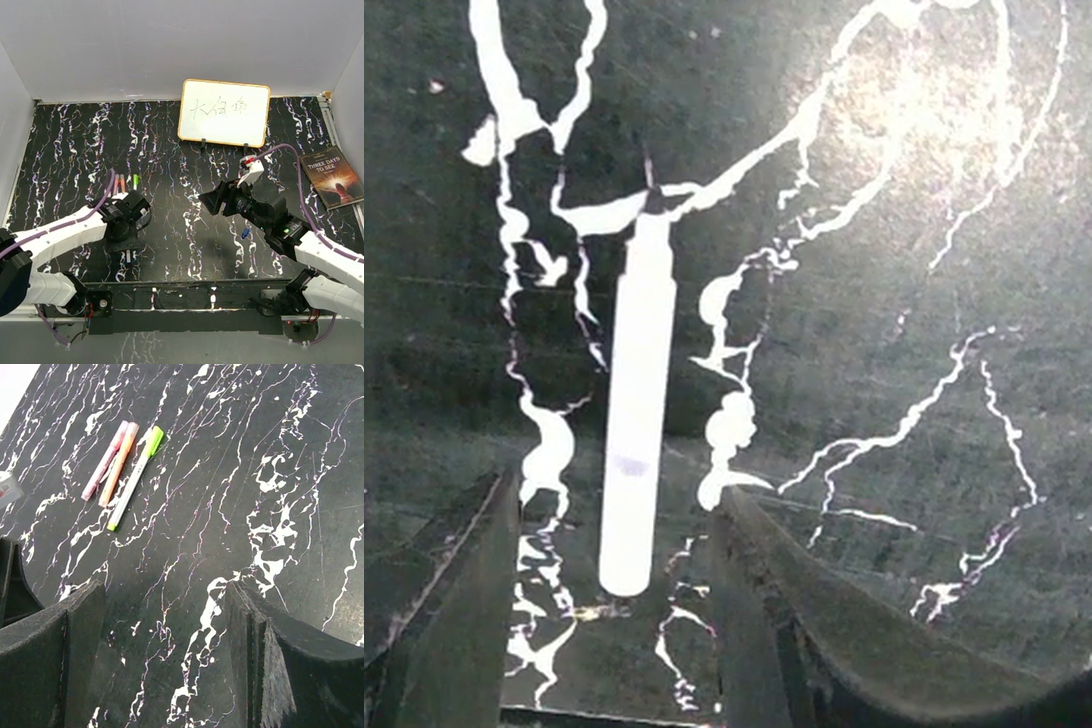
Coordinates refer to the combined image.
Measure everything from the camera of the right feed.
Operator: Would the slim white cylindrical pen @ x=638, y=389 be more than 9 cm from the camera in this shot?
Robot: Yes
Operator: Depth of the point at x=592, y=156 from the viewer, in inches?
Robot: 5.3 in
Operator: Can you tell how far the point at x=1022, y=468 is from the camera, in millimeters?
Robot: 174 mm
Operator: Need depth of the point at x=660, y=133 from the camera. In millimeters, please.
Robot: 133 mm
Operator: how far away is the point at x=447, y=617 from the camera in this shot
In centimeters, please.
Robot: 8.6 cm
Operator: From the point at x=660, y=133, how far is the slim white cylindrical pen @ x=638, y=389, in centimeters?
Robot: 4.5 cm
